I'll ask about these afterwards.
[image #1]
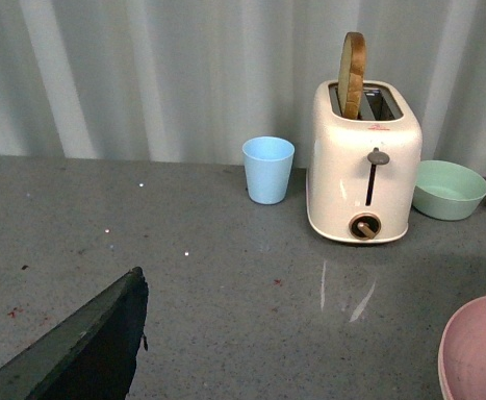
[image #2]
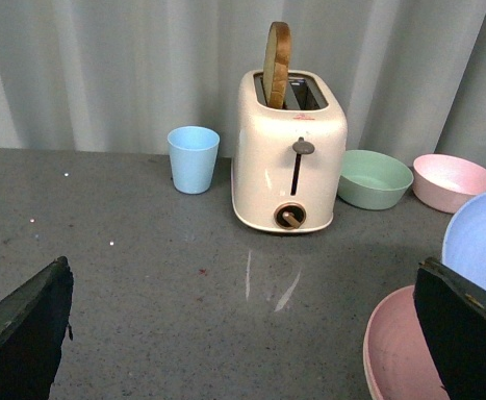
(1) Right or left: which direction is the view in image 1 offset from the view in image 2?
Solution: left
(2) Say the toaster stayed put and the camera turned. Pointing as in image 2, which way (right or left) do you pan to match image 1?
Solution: left
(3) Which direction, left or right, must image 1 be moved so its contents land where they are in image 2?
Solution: left
